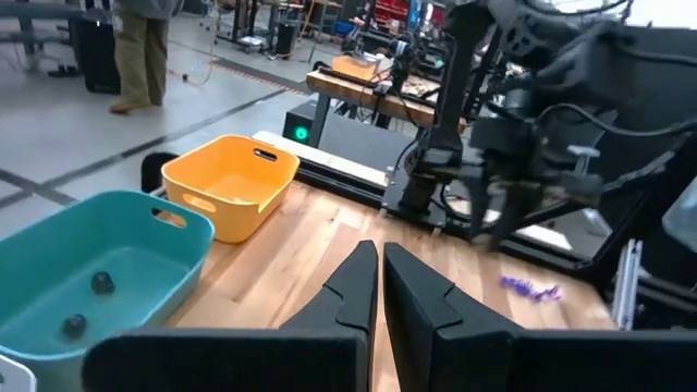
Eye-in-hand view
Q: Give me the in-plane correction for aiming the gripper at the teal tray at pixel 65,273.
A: left: 31.4 centimetres and down: 14.6 centimetres
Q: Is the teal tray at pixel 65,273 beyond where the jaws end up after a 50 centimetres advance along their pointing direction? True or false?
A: false
